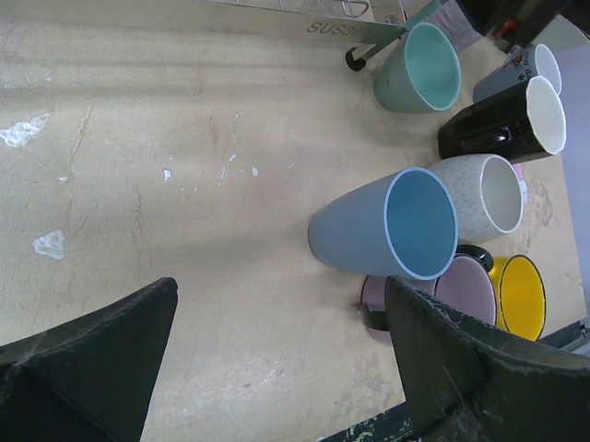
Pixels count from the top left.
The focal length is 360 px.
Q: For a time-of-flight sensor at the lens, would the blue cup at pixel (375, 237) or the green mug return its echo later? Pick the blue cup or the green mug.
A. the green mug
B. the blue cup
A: A.
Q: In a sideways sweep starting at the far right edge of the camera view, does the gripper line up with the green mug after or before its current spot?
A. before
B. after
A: A.
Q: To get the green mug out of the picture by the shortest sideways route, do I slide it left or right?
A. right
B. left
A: A.
